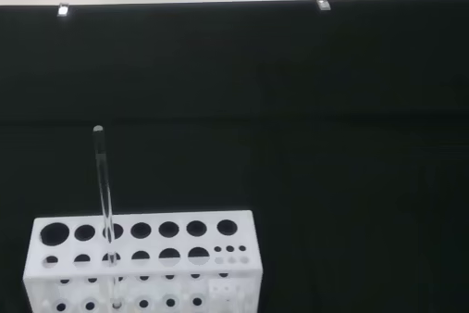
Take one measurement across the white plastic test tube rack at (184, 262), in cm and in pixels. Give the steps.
Actual size ~ 22.4 cm
Opposite edges: (27, 262), (260, 262)
Size in pixels = 260 - 27 = 233 px
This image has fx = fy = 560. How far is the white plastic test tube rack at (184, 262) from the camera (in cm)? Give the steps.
Depth = focal length * actual size / size in pixels = 560 * 22.4 / 233 = 53.8 cm
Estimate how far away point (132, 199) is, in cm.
72.0
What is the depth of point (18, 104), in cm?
86.3
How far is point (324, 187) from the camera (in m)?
0.739
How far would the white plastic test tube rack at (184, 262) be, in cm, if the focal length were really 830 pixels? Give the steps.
Depth = focal length * actual size / size in pixels = 830 * 22.4 / 233 = 79.8 cm
